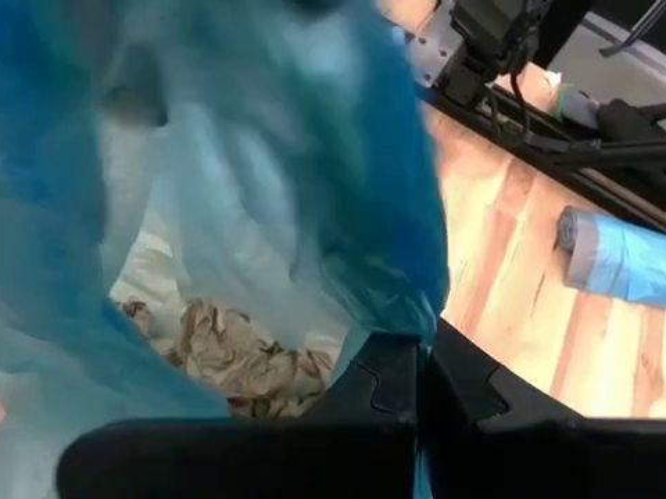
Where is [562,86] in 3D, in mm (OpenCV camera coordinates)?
(301, -214, 563)

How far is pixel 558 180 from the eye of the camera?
0.52m

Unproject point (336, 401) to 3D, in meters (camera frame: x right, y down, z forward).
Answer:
(0.001, 0.021, 0.063)

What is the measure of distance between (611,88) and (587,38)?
1.053ft

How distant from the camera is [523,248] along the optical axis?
47.2 centimetres

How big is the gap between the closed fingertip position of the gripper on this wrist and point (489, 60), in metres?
0.46

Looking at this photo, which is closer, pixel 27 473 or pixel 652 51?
pixel 27 473

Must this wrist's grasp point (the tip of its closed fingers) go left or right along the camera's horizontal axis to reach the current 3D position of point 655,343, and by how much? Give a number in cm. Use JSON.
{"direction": "right", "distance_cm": 32.8}

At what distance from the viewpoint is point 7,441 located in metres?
0.32

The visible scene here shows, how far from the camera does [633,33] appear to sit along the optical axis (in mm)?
2023

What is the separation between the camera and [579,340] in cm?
43.5

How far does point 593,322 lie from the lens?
447 mm

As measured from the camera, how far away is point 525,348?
0.42m

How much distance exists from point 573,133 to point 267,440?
1.961ft

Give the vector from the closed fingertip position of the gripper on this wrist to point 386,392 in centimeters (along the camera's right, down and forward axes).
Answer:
(-1.2, 0.1, -4.4)

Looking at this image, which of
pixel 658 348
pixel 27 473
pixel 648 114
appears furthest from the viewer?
pixel 648 114

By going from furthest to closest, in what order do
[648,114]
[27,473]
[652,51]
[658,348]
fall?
[652,51] > [648,114] > [658,348] > [27,473]

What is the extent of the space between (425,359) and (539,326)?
40.5cm

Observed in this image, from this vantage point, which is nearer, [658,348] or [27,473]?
[27,473]

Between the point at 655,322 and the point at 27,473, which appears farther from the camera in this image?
the point at 655,322

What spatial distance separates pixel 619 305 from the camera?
462mm

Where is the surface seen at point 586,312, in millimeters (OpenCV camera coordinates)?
(268, 67, 451)

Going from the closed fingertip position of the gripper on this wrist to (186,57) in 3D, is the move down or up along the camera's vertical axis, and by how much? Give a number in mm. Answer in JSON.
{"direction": "up", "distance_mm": 84}

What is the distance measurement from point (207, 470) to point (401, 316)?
6.8cm

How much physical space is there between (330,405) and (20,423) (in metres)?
0.35

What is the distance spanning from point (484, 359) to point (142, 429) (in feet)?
0.18

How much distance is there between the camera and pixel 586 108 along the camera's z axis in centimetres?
53.3
